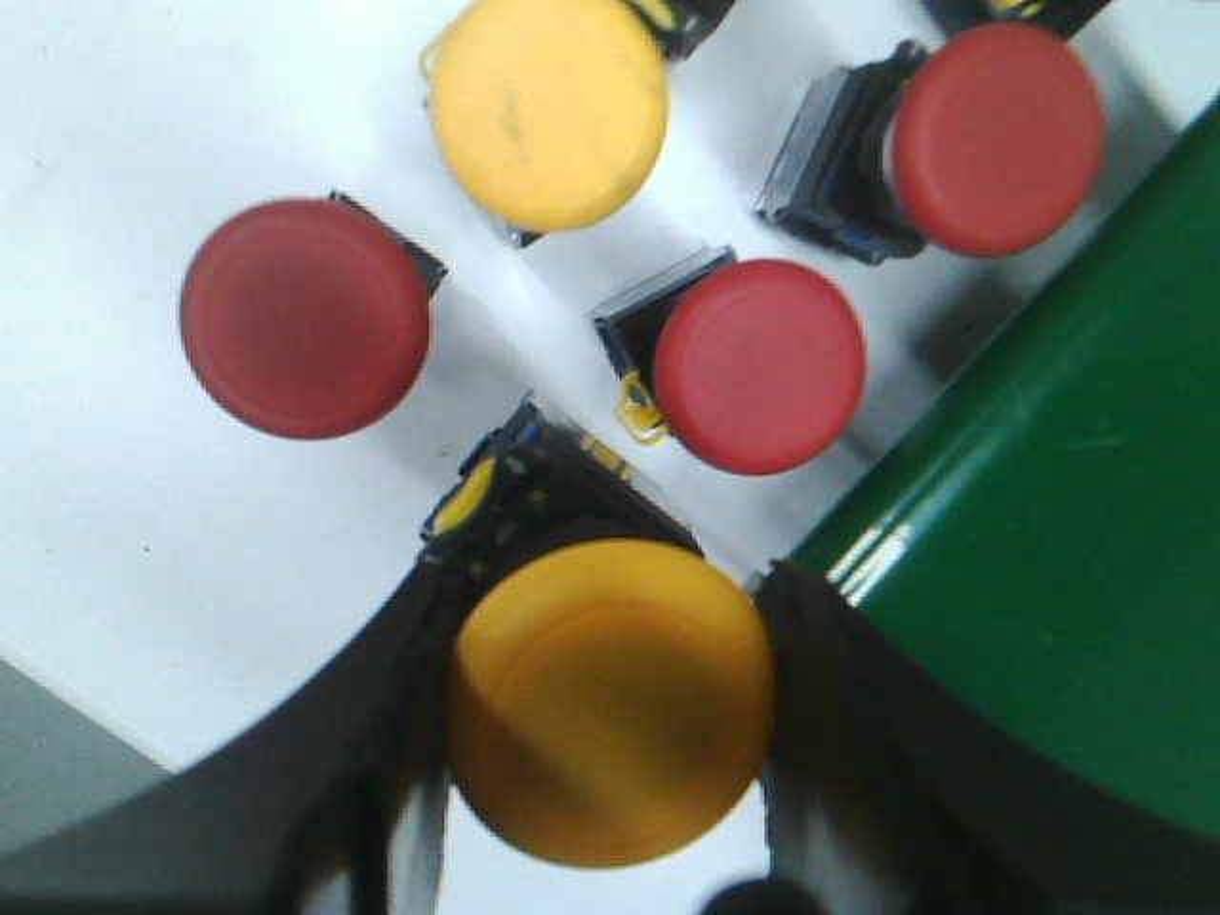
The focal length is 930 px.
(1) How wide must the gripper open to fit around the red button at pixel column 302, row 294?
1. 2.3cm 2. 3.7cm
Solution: 2.
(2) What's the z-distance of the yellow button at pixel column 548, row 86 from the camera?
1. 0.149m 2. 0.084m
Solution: 1.
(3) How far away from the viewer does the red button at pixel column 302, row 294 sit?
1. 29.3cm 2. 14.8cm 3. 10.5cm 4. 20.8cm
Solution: 2.
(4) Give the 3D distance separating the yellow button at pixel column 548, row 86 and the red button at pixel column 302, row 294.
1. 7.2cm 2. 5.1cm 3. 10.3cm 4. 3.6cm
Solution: 2.
